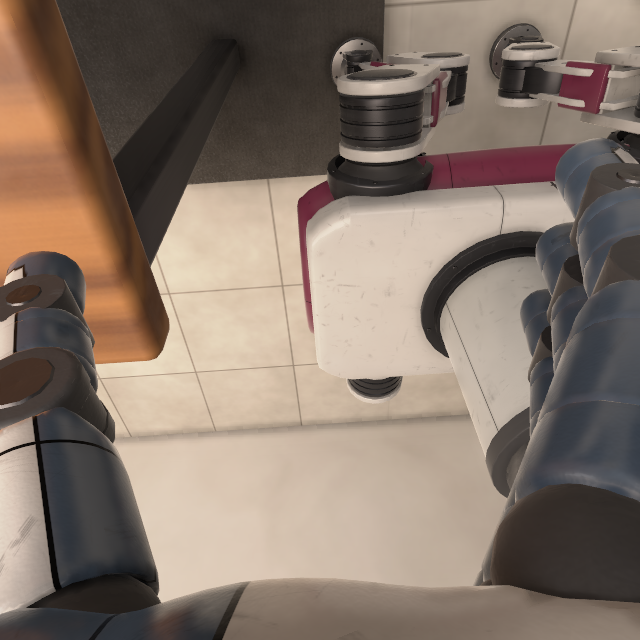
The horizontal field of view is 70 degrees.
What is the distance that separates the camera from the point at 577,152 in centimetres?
11.1

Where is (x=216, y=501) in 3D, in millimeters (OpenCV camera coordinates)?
(-317, 556, 1395)

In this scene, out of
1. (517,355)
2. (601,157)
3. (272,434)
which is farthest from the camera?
(272,434)

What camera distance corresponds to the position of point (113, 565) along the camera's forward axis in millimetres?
63

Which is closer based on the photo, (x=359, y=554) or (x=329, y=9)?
(x=329, y=9)

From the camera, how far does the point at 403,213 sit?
0.479 metres

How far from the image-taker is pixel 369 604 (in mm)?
36

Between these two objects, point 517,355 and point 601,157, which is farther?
point 517,355

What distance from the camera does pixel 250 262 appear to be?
3.794ft

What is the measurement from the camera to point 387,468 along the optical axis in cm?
144.7

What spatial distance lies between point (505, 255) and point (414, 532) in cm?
104.8

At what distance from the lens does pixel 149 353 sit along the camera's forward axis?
0.283 m

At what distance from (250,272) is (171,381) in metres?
0.493

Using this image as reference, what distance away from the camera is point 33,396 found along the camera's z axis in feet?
0.276

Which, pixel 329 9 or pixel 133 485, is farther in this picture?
pixel 133 485

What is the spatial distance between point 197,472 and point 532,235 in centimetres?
130.8

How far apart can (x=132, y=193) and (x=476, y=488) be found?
1.355 metres

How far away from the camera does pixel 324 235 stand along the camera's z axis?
1.605 ft

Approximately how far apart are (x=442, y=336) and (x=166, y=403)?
46.46 inches

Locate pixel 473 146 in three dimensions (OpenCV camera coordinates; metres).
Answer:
(0.333, -0.376, 0.988)

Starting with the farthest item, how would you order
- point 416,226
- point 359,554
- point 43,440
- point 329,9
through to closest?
point 359,554, point 329,9, point 416,226, point 43,440

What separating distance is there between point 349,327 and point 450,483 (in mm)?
1028

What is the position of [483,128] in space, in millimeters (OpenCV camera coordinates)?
(346, -405, 965)
